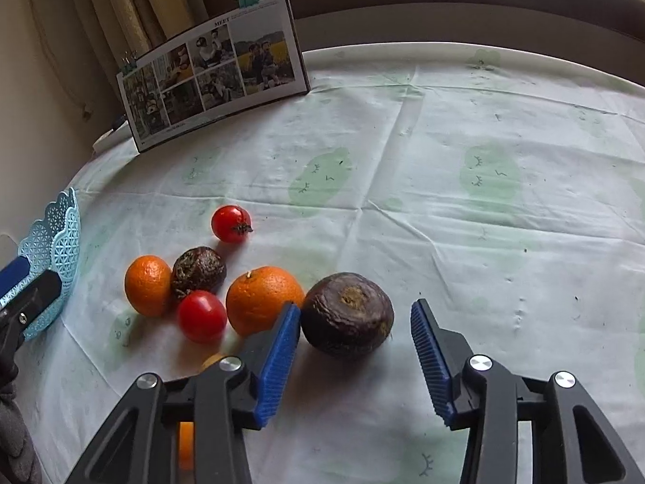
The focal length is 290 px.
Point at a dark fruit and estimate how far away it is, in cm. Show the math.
Location: (346, 314)
Endpoints: (306, 295), (387, 336)
Size in the image = √((387 − 306)² + (336 − 295)²) = 91 px
Physical size ≈ 3.9 cm
Distance = focal length × physical size / size in the image = 290 × 3.9 / 91 = 12.4 cm
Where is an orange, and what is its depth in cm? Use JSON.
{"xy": [263, 299], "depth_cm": 12.3}
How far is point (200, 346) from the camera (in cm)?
14.3
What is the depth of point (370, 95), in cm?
29.1
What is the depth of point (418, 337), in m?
0.11
